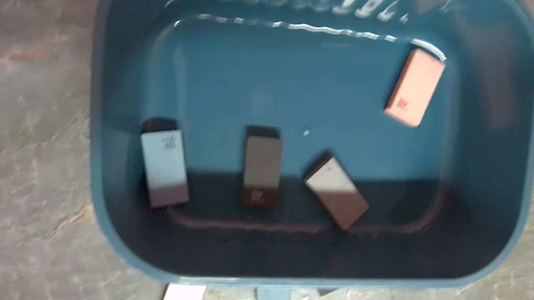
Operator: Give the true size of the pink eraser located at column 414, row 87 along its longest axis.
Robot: 4.9 cm
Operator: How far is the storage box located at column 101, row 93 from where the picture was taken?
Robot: 16.6 cm
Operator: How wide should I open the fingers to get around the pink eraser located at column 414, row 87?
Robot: 2.7 cm
